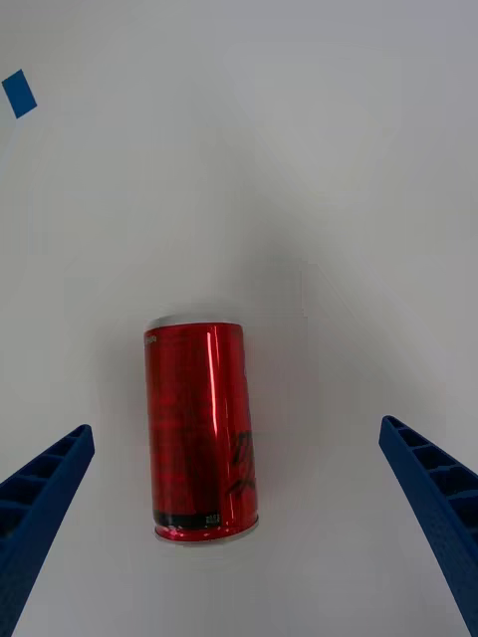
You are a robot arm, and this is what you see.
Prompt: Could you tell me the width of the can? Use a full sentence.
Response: A gripper closing on the can needs an opening of about 50 mm.

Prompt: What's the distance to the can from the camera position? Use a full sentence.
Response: From where the picture was taken, the can is about 179 mm away.

